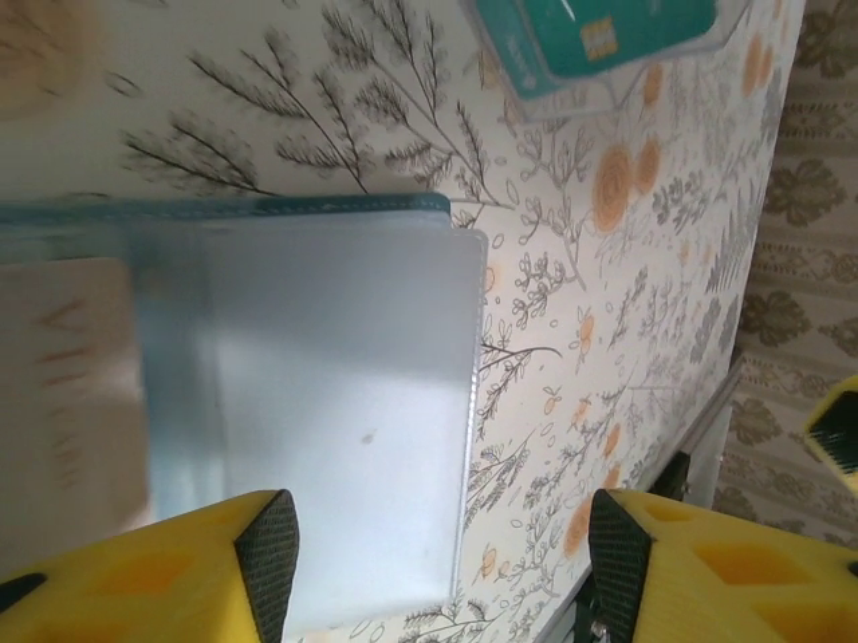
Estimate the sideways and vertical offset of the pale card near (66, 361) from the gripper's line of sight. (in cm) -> Left by 6 cm, up by 3 cm.
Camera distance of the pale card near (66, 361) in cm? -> 8 cm.
